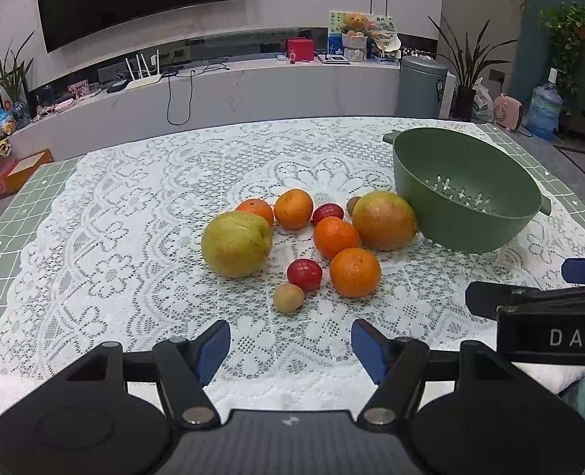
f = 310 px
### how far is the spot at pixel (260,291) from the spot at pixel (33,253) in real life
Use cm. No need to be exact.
35 centimeters

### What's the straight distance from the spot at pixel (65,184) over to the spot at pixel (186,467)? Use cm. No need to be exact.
61 centimeters

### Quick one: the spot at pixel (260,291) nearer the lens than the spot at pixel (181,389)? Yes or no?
no

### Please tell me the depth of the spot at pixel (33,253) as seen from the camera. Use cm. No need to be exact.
33 centimeters

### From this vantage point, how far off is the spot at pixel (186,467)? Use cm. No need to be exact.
4 centimeters

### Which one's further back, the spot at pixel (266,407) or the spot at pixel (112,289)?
the spot at pixel (112,289)

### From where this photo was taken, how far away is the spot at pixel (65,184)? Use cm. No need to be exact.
47 centimeters

